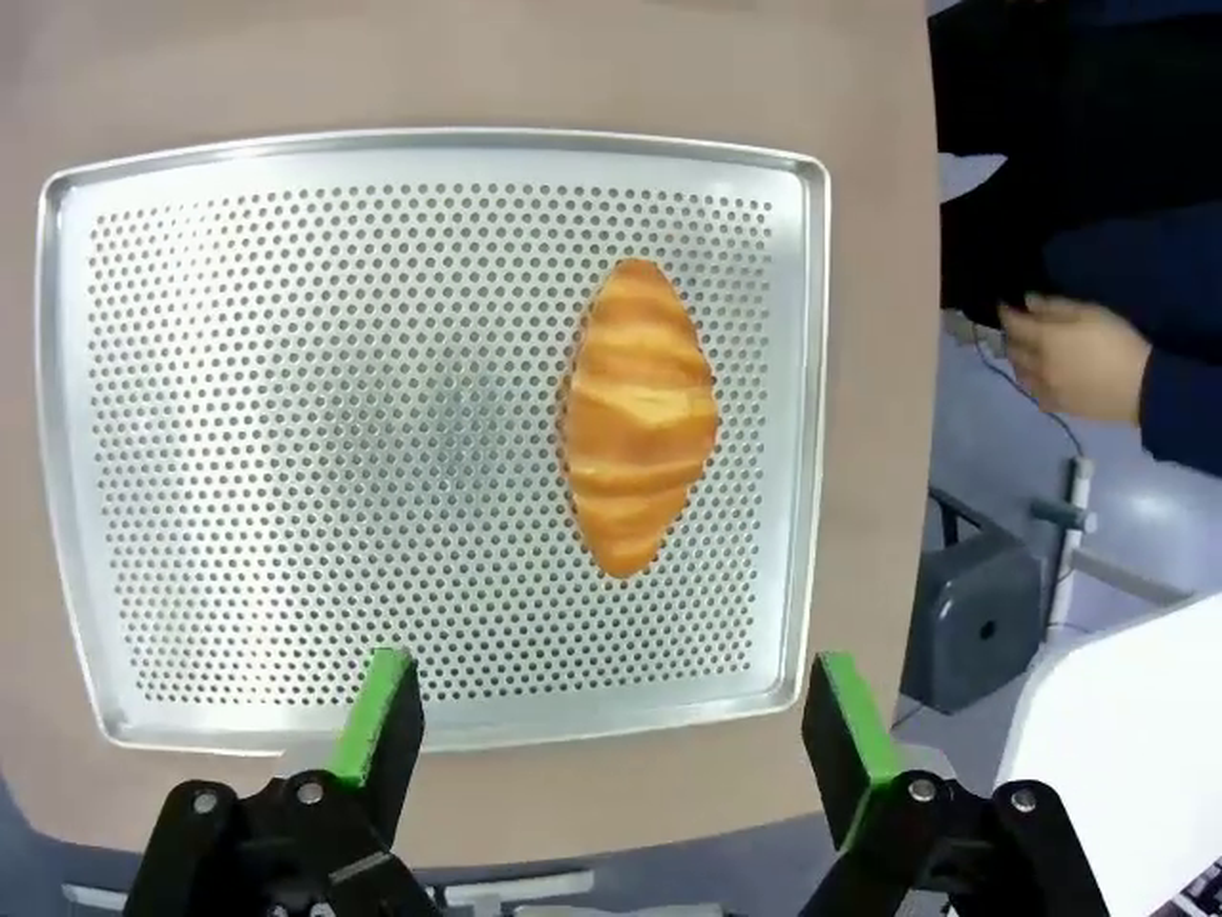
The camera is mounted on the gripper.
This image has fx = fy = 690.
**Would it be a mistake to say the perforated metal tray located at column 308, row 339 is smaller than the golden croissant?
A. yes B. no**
A.

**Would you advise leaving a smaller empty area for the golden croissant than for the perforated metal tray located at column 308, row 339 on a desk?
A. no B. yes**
B.

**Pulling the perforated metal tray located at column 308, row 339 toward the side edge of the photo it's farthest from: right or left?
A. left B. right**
B.

